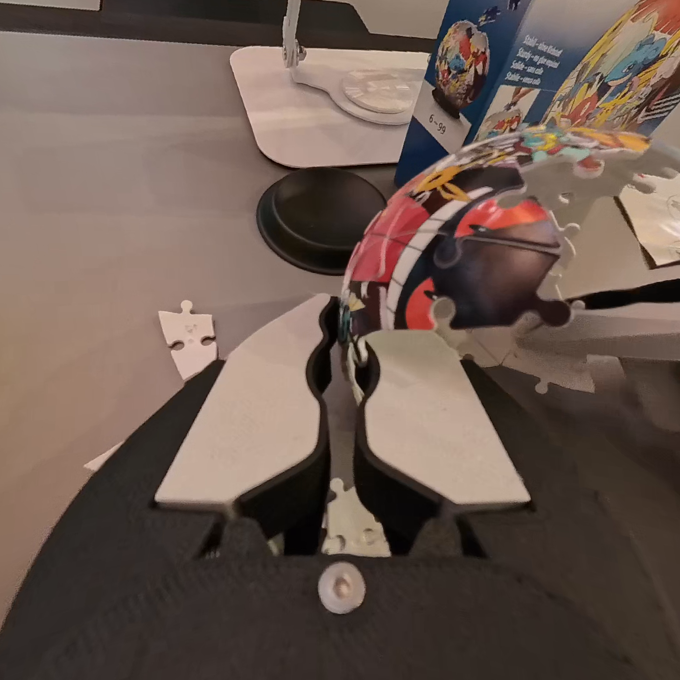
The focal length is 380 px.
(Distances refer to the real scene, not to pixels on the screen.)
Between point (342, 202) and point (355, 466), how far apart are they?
7.58 inches

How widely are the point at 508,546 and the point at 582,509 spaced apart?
0.61 inches

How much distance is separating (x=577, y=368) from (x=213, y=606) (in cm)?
17.9

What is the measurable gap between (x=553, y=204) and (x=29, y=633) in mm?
114

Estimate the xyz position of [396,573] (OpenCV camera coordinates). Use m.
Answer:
(0.008, 0.031, 0.051)

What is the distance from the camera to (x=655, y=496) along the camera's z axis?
0.603ft

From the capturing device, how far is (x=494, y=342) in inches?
6.96

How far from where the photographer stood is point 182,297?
0.20 m

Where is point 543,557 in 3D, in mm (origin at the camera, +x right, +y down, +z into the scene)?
(30, 32, 57)

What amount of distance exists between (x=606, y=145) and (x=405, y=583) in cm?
10.1

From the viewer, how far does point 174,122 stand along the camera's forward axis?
0.873 ft

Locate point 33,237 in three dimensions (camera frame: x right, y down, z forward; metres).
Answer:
(-0.163, -0.055, 0.200)

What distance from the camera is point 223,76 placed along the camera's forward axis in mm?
305

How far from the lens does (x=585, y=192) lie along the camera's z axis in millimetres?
94

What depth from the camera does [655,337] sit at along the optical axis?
14.2 centimetres

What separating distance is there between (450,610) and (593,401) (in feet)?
0.66

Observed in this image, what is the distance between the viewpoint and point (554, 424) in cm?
19.5

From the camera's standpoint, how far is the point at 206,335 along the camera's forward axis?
18.7 centimetres
